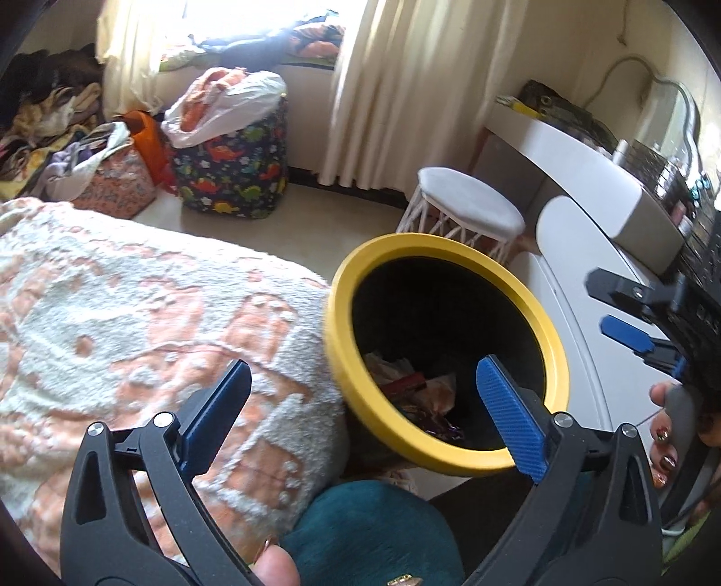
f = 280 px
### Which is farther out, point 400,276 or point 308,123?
point 308,123

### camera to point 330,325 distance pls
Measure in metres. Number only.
0.203

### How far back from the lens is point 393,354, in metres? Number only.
0.444

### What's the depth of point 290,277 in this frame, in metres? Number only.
0.282

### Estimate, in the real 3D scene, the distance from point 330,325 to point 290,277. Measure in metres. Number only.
0.102

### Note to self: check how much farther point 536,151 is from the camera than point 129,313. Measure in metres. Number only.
0.476

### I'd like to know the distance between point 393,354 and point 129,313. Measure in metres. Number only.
0.379

